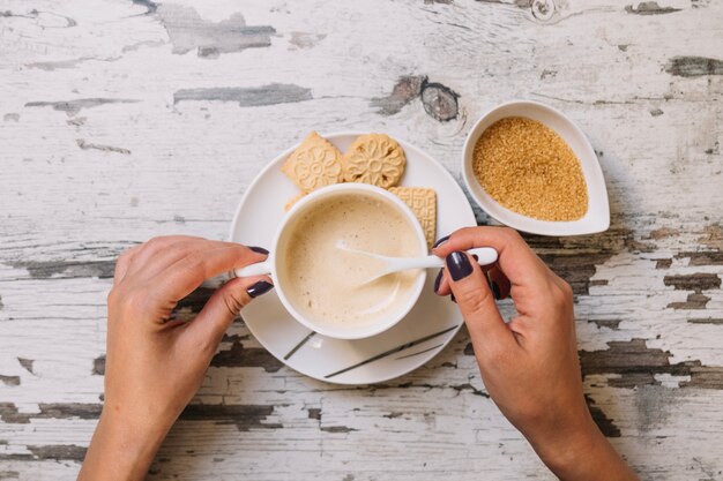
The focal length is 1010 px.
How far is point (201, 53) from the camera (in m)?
0.78
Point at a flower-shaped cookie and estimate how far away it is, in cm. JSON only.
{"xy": [374, 160], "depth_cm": 73.1}
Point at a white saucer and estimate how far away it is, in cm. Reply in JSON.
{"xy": [359, 352], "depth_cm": 74.7}
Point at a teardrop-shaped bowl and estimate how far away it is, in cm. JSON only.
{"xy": [578, 148], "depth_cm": 76.1}
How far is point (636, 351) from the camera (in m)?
0.79
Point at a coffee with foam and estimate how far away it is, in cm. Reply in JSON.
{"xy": [347, 270], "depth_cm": 73.6}
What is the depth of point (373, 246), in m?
0.74
